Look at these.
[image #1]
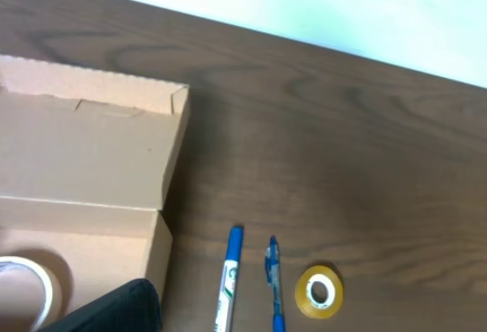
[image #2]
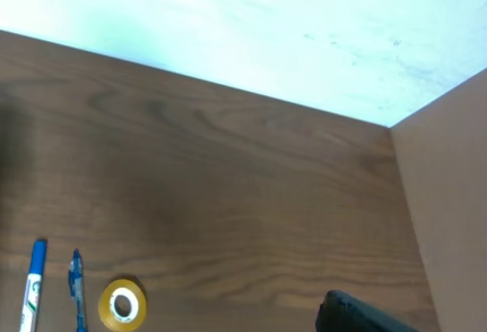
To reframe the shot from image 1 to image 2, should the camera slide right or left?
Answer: right
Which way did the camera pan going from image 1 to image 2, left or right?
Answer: right
